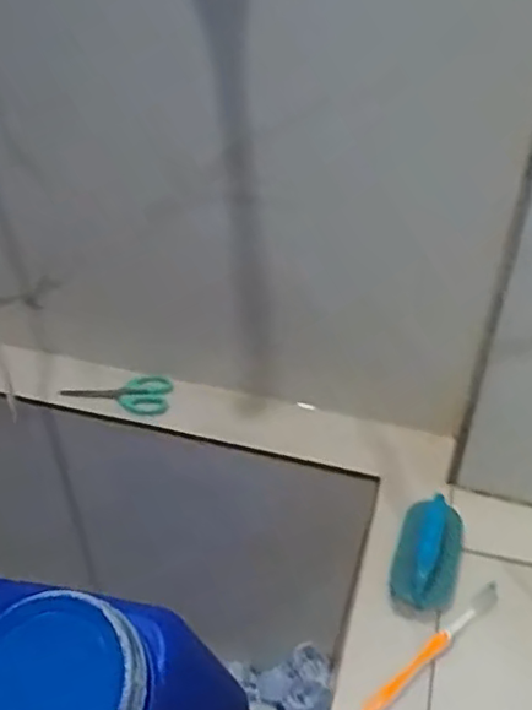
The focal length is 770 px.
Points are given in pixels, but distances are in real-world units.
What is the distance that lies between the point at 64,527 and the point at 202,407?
0.854 ft

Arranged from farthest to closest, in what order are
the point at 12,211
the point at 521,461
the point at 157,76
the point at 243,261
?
the point at 12,211 → the point at 243,261 → the point at 157,76 → the point at 521,461

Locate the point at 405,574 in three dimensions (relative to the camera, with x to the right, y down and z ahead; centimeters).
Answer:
(11.7, 18.5, 63.2)

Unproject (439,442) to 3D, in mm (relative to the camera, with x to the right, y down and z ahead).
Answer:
(177, 89, 770)

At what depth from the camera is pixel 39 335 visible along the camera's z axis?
2.995 feet

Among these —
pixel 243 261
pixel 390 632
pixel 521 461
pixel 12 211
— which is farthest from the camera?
pixel 12 211

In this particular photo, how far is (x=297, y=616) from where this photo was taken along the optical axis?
2.934 feet

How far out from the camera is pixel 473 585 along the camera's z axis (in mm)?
639

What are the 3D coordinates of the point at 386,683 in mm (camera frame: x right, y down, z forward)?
(92, 251, 569)

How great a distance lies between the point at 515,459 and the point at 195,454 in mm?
328

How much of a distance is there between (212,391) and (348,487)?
0.193m

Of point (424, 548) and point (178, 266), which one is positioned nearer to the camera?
point (424, 548)

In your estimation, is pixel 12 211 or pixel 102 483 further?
pixel 12 211

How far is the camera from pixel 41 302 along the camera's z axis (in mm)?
872

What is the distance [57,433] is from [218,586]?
0.270 metres

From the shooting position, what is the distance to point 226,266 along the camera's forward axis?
889 millimetres

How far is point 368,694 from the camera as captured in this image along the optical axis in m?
0.563

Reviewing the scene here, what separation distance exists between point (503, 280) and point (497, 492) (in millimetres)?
223

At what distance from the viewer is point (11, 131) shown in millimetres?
838

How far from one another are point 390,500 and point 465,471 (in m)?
0.079

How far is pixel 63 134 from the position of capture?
83.5 centimetres

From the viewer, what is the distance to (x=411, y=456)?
76.4 centimetres

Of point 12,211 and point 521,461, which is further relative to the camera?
point 12,211
